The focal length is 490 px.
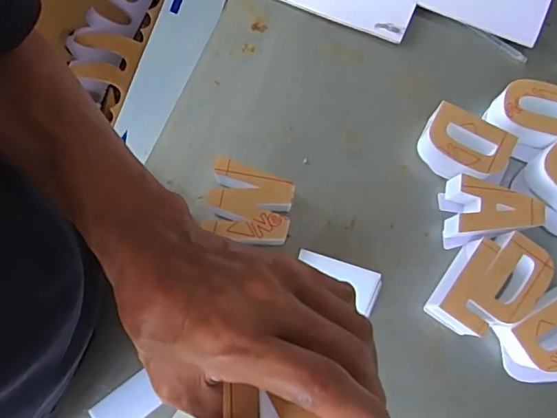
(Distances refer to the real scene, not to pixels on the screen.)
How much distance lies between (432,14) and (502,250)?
0.28 m

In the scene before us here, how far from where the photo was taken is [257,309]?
207 millimetres

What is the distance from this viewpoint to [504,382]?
1.597 ft

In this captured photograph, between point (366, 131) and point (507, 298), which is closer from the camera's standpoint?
point (507, 298)

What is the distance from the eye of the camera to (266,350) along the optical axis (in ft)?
0.65

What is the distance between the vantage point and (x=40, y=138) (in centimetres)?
27.7

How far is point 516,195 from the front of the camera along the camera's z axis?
47.8 centimetres

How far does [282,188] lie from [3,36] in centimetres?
27.2

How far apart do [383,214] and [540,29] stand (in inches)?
10.81

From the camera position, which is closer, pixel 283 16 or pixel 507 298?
pixel 507 298

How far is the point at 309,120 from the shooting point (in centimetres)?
54.0

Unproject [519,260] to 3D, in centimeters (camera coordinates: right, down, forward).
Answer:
(22.9, 4.9, 46.8)

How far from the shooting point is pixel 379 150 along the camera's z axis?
53.1 cm

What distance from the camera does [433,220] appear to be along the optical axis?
1.704ft

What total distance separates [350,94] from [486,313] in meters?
0.27

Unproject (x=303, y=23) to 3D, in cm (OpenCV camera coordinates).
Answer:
(2.9, -21.2, 56.1)

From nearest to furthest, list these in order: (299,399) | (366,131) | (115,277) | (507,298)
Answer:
(299,399) < (115,277) < (507,298) < (366,131)

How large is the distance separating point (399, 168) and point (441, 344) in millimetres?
186

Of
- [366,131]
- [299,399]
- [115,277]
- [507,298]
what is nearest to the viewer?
[299,399]

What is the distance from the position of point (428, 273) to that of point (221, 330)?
353 mm

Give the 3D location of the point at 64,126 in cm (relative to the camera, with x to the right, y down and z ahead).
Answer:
(-12.1, -4.7, 27.9)

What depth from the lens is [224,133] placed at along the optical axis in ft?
1.75
